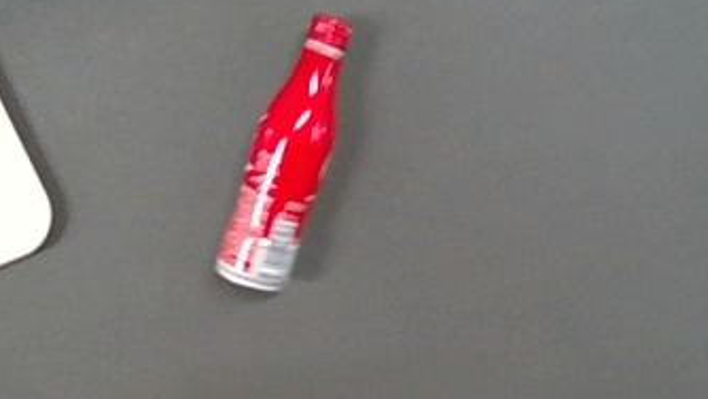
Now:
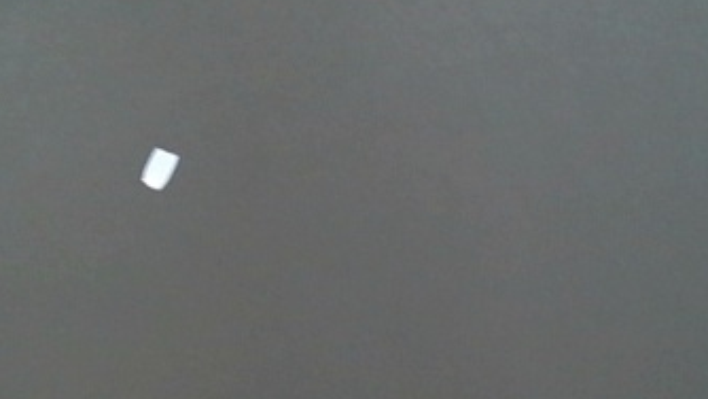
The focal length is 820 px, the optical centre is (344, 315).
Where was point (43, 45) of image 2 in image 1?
[155, 60]
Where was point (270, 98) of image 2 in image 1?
[397, 85]
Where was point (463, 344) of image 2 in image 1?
[624, 321]
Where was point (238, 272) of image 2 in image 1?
[380, 272]
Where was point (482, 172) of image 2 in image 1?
[632, 136]
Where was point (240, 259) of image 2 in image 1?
[381, 259]
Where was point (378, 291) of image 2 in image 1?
[529, 275]
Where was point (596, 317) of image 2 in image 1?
out of view
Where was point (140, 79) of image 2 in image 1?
[260, 83]
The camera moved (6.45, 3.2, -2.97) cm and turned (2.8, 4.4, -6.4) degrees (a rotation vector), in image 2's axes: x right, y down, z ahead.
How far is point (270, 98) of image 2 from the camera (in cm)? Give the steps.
In image 1: (397, 85)
Lens distortion: small
Corrected for the turn = (397, 85) rotated by (-2.8, -4.4, 6.4) degrees = (357, 132)
Disparity in x = 357 - 270 = 87 px
Pixels from centre = 357 - 344 = 13 px
Depth = (focal length * move right - pixels from centre * move ahead) / disparity = (820 * 6.45 - 13 * (-2.97)) / 87 = (5289 - (-38.61)) / 87 = 5327.61 / 87 = 61.2 cm
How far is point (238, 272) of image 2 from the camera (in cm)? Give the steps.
In image 1: (380, 272)
Lens distortion: small
Corrected for the turn = (380, 272) rotated by (-2.8, -4.4, 6.4) degrees = (319, 313)
Disparity in x = 319 - 238 = 81 px
Pixels from centre = 319 - 344 = -25 px
Depth = (focal length * move right - pixels from centre * move ahead) / disparity = (820 * 6.45 - (-25) * (-2.97)) / 81 = (5289 - 74.25) / 81 = 5214.75 / 81 = 64.4 cm
